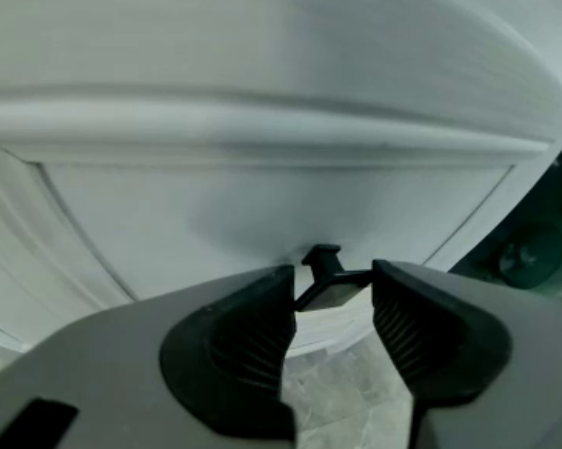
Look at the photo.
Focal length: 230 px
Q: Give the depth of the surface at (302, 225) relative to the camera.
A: I'd say 9.4cm.
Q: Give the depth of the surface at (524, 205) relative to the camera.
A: I'd say 32.3cm.
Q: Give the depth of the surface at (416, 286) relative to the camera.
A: I'd say 7.1cm.
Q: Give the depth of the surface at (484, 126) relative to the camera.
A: I'd say 6.9cm.
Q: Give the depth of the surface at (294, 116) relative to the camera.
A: I'd say 5.5cm.
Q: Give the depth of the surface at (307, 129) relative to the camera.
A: I'd say 5.8cm.
